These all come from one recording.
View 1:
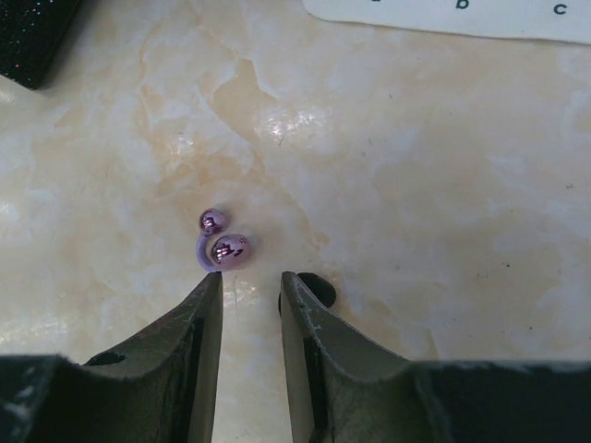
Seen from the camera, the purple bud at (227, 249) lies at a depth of 170mm.
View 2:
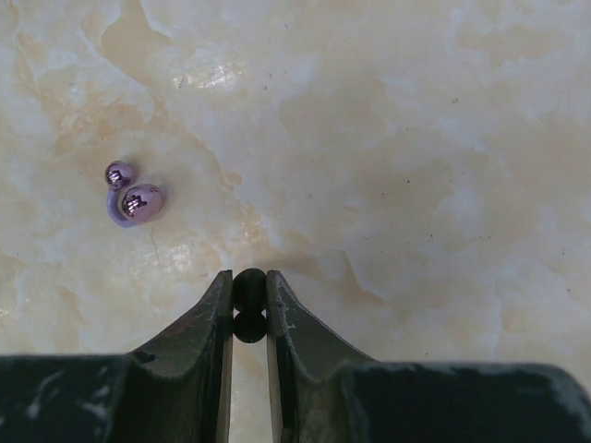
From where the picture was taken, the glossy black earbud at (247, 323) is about 136mm away.
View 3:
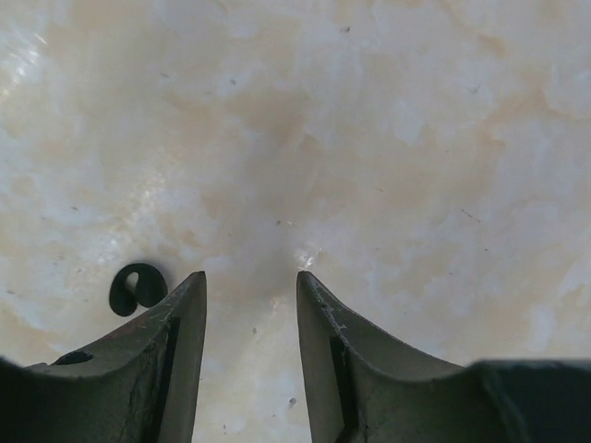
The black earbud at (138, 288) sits 176mm from the camera.
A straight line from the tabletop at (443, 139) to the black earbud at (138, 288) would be 157mm long.
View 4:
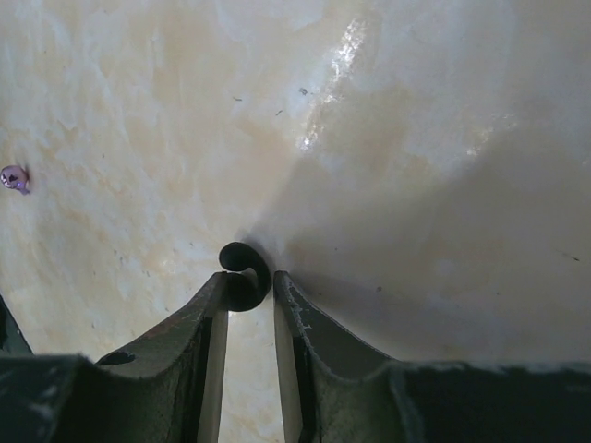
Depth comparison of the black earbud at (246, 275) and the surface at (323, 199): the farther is the black earbud at (246, 275).
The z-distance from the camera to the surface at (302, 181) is 135mm.
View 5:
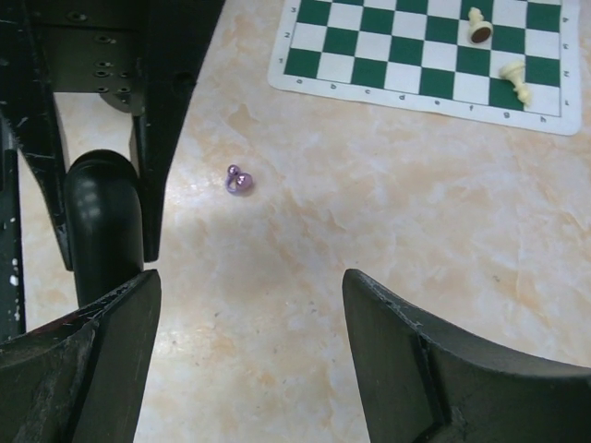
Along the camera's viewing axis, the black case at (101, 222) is 127mm out.
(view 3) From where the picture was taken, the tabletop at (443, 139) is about 192mm away.
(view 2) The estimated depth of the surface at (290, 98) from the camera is 175mm.
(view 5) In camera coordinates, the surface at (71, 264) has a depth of 145mm.
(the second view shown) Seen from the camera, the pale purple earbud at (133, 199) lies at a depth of 160mm.
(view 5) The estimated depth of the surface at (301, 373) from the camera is 351mm.
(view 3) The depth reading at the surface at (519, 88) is 194mm.
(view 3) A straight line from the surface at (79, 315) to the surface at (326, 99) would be 153mm long.
